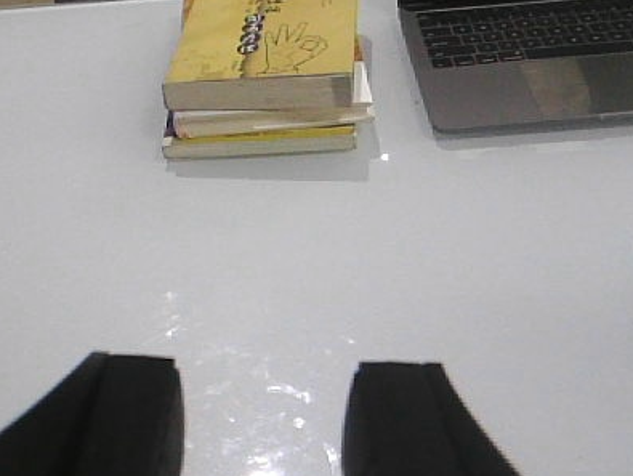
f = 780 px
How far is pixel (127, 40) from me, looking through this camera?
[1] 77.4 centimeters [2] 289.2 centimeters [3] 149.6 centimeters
[1]
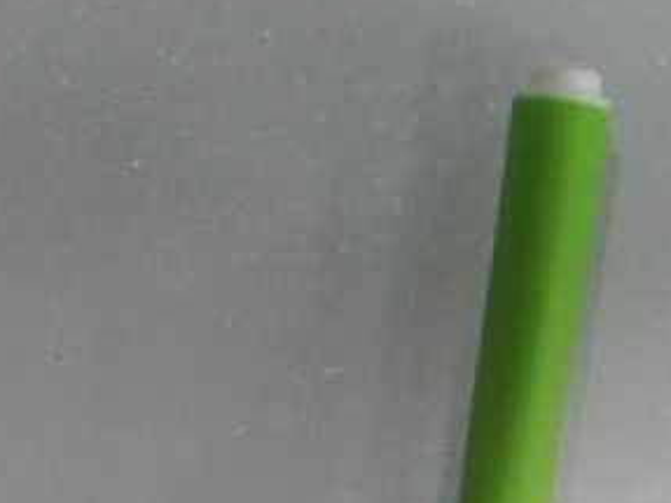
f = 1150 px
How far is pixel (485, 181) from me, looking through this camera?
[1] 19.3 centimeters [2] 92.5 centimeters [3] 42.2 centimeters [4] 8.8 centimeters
[1]
